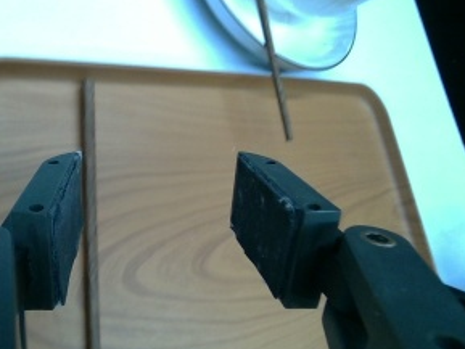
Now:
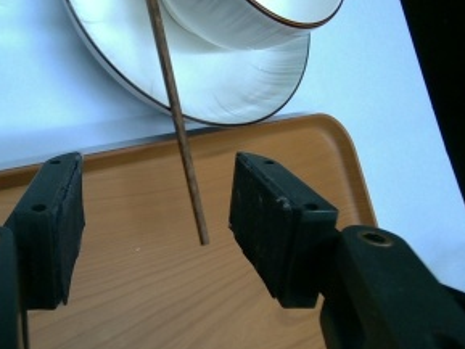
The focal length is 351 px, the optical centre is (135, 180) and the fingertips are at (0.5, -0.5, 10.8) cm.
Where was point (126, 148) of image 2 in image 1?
[227, 73]
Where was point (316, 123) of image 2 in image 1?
[357, 92]
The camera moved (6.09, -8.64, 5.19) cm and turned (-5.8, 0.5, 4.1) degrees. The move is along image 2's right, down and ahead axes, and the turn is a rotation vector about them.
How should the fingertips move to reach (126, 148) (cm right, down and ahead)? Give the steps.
In image 1: (227, 73)
Lens distortion: small
Corrected for the turn = (227, 73) rotated by (5.8, -0.5, -4.1) degrees = (218, 27)
Parallax in y = 27 − 148 = -121 px
Pixels from centre = 27 − 180 = -153 px
Depth = (focal length × move down − pixels from centre × move ahead) ÷ parallax = (351 × (-8.64) − (-153) × 5.19) ÷ (-121) = (-3032.64 − (-794.07)) ÷ (-121) = -2238.57 ÷ (-121) = 18.5 cm
Right of the camera = (x − centre x) × depth ÷ focal length = (126 − 135) × 18.5 ÷ 351 = -0.5 cm
Down from the camera = (y − centre y) × depth ÷ focal length = (148 − 180) × 18.5 ÷ 351 = -1.7 cm
From the fingertips = (right, down, depth) − fingertips = (-0.5, -1.7, 18.5) − (0.5, -0.5, 10.8) = (-1.0, -1.2, 7.7) cm
Would closing now pinch that exact spot? no
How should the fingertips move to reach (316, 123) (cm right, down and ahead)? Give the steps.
In image 1: (357, 92)
Lens distortion: small
Corrected for the turn = (357, 92) rotated by (5.8, -0.5, -4.1) degrees = (352, 38)
Parallax in y = 38 − 123 = -85 px
Pixels from centre = 38 − 180 = -142 px
Depth = (focal length × move down − pixels from centre × move ahead) ÷ parallax = (351 × (-8.64) − (-142) × 5.19) ÷ (-85) = (-3032.64 − (-736.98)) ÷ (-85) = -2295.66 ÷ (-85) = 27.0 cm
Right of the camera = (x − centre x) × depth ÷ focal length = (316 − 135) × 27.0 ÷ 351 = 13.9 cm
Down from the camera = (y − centre y) × depth ÷ focal length = (123 − 180) × 27.0 ÷ 351 = -4.4 cm
From the fingertips = (right, down, depth) − fingertips = (13.9, -4.4, 27.0) − (0.5, -0.5, 10.8) = (13.4, -3.9, 16.2) cm
Would closing now pinch that exact spot? no
